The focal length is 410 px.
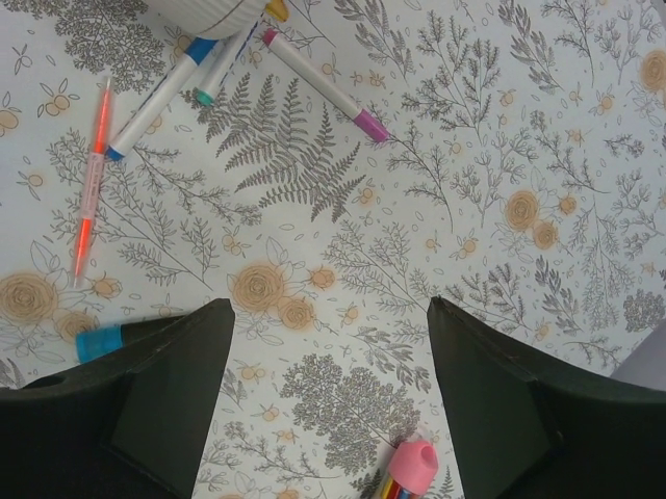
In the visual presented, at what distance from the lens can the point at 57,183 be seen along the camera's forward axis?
0.292m

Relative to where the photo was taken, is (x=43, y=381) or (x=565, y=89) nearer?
(x=43, y=381)

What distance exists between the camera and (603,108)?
0.402m

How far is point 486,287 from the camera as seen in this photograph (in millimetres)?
406

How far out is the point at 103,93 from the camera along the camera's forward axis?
0.947 feet

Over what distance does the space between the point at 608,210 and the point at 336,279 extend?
0.995ft

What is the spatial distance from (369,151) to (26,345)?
0.311m

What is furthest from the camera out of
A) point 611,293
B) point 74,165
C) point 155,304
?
point 611,293

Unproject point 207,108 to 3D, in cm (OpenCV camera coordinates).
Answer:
(-9.6, -11.1, 30.9)

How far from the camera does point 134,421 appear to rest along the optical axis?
0.078 meters

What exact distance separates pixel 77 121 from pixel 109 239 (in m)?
0.087

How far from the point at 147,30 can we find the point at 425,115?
0.227 m

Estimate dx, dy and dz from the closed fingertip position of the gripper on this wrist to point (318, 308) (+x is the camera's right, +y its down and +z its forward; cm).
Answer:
(-1.1, 2.9, 21.5)

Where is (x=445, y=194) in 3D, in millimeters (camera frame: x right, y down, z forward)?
(103, -54, 375)

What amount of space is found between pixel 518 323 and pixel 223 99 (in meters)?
0.357

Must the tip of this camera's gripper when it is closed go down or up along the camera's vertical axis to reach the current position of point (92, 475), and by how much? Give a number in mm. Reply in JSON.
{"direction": "down", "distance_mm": 18}

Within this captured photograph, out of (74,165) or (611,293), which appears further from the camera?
(611,293)

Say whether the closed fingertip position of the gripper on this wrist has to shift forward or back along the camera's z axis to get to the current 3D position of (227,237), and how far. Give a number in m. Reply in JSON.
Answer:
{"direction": "forward", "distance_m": 0.182}

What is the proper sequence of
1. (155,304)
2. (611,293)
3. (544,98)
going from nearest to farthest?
(155,304) → (544,98) → (611,293)

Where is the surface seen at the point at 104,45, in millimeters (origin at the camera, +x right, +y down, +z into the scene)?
(-161, -147, 284)

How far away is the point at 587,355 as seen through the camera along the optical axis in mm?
460

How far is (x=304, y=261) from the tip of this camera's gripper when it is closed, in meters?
0.205

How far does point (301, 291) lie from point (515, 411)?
286 mm

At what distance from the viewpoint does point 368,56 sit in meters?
0.333

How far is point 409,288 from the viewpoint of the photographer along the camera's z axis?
0.384 m

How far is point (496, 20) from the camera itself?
0.356 metres

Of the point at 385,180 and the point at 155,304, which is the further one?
the point at 385,180
